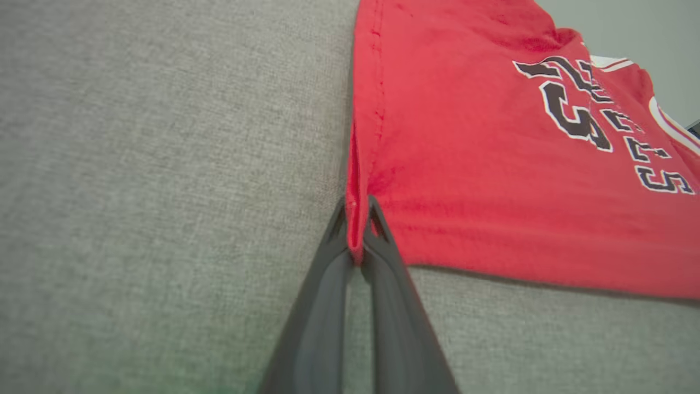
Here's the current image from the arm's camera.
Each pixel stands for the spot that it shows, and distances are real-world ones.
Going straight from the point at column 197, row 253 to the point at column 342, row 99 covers 3.7 in.
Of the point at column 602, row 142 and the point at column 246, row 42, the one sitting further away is the point at column 602, row 142.
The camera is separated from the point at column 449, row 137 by 5.5 in.
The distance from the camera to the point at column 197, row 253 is 3.3 in.
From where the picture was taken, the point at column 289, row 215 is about 3.8 in away.
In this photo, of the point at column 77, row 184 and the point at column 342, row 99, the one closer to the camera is the point at column 77, row 184.
